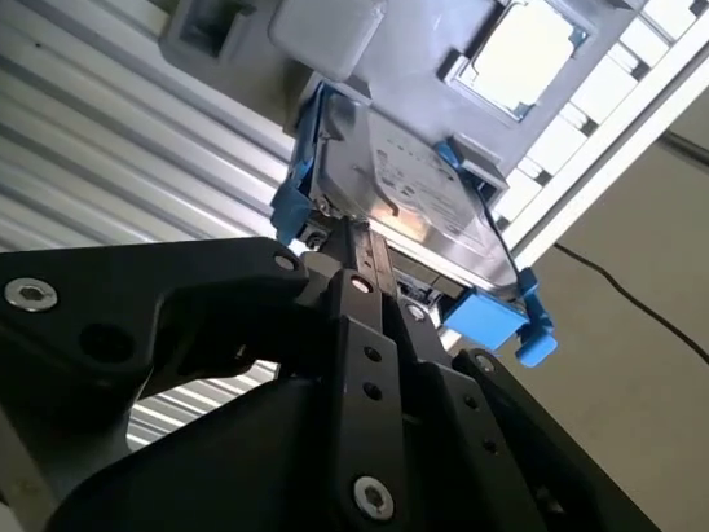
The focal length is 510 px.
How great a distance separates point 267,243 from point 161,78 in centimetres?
23.1

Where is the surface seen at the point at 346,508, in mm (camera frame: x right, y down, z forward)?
(-1, 29, 62)

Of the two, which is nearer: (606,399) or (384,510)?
(384,510)

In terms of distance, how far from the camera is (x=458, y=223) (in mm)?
215

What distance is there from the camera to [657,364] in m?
1.575

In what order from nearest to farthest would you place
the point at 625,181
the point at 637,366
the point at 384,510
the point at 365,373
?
the point at 384,510, the point at 365,373, the point at 625,181, the point at 637,366

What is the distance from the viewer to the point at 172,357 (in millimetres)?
92

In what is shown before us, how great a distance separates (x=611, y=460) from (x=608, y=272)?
0.863 meters

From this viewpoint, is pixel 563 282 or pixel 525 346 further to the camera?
pixel 563 282

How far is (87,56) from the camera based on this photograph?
0.288 meters

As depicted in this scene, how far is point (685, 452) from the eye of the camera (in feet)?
6.011

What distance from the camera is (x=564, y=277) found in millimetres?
1372

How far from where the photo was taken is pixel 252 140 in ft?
1.042

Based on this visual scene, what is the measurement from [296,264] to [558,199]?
0.282m

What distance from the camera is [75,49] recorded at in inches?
11.26

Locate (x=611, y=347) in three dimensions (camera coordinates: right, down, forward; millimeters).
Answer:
(757, 241, 1525)

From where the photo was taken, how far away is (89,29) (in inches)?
11.06

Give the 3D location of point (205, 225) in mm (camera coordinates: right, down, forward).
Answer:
(-102, -27, 348)

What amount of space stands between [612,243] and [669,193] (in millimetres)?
171

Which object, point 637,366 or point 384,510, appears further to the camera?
point 637,366

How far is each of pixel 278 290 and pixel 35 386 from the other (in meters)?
0.048

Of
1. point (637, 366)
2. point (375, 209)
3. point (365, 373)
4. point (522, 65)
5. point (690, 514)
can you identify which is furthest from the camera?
point (690, 514)

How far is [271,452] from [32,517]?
3.1 cm
